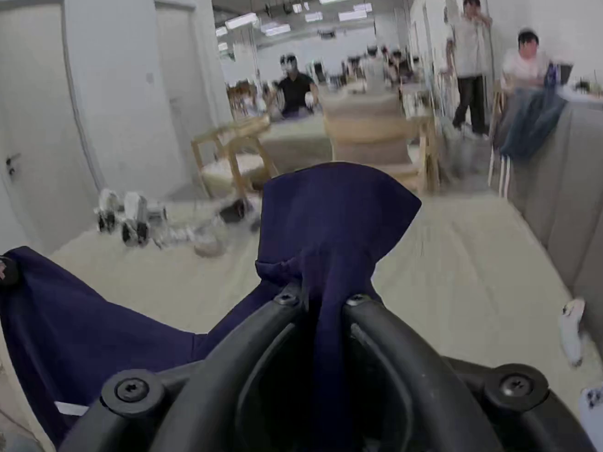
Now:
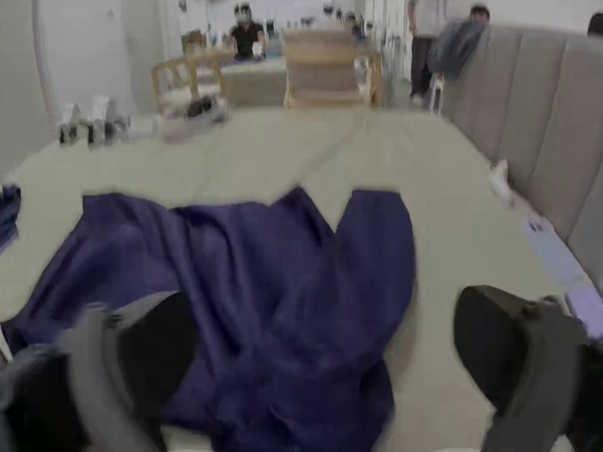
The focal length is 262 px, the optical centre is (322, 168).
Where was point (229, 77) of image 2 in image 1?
[271, 146]
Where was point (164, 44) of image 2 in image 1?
[209, 102]
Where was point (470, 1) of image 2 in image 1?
[517, 28]
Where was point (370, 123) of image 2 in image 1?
[426, 234]
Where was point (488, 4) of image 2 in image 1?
[536, 29]
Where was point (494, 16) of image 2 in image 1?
[543, 41]
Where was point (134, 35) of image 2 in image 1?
[178, 96]
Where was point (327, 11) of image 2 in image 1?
[371, 52]
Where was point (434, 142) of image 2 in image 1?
[500, 259]
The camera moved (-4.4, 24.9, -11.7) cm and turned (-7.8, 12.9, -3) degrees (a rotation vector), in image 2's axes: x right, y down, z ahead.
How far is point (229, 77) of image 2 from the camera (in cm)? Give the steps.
In image 1: (271, 146)
Lens distortion: too large to triangulate
Depth ≈ 203.1 cm
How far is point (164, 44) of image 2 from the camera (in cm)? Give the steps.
In image 1: (209, 102)
Lens distortion: too large to triangulate
Depth ≈ 299.4 cm
